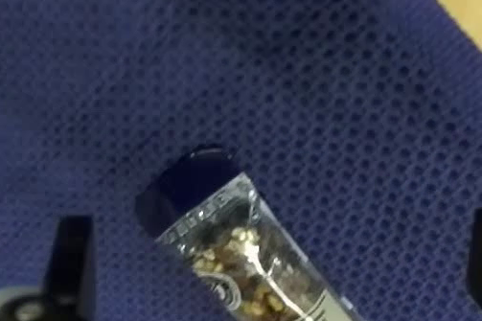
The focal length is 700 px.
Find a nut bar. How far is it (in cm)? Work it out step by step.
Position in the image: (268, 275)
Edge pixels: (233, 317), (307, 256)
Apparent size = √((307 - 233)² + (317 - 256)²) = 96 px
Real size ≈ 3.5 cm
Depth = focal length × real size / apparent size = 700 × 3.5 / 96 = 25.5 cm
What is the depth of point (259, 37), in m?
0.215
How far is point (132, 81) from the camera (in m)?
0.235
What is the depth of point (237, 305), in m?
0.251
